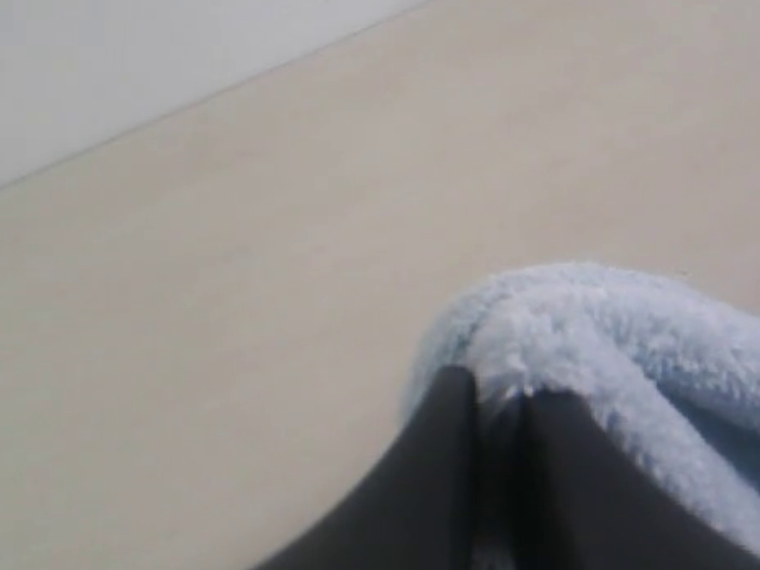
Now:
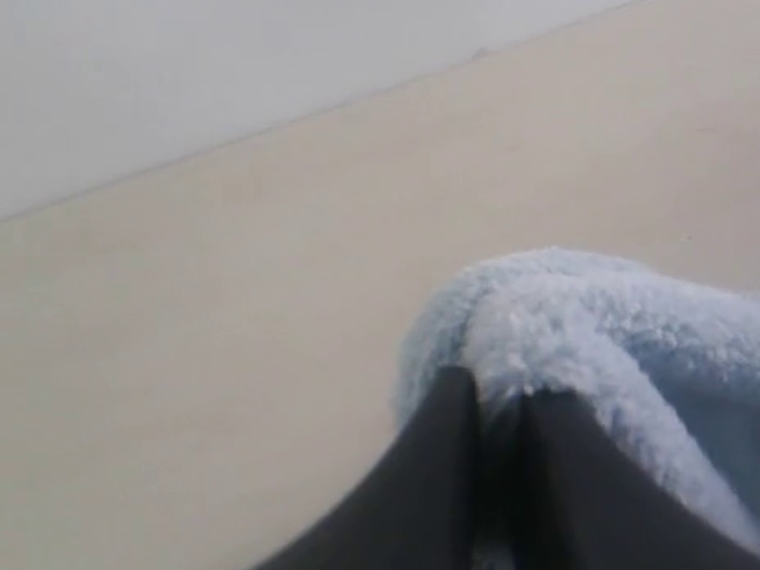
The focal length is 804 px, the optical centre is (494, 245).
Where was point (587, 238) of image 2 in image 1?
[735, 129]
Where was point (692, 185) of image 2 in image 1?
out of view
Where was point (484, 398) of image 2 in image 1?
on the gripper
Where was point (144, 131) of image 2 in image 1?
[260, 32]
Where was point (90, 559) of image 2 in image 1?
[248, 468]
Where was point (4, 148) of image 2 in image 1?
[127, 57]
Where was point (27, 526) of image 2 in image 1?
[187, 435]
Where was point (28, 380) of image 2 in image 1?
[175, 292]
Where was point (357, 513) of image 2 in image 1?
on the gripper
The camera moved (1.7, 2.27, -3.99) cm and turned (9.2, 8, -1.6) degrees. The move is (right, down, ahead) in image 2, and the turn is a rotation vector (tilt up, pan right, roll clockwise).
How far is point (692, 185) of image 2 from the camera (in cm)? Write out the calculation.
In image 1: out of view, so can't triangulate
Estimated depth ~ 71.1 cm
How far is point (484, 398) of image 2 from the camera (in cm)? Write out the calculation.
In image 1: it moves with the camera, so can't triangulate
Estimated depth ~ 10.7 cm
